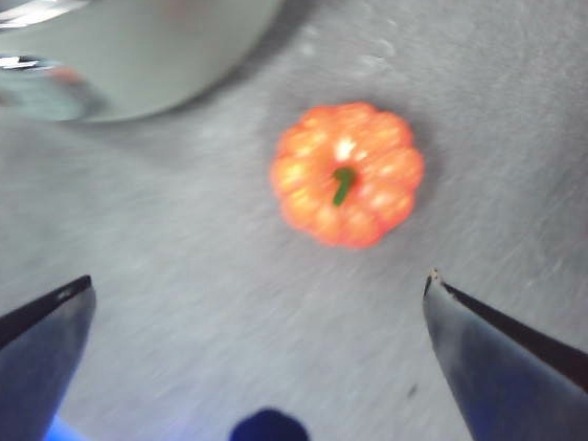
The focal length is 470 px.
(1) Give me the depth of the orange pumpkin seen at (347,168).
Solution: About 9.8 in from the camera.
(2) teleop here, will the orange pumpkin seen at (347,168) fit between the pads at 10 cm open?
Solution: yes
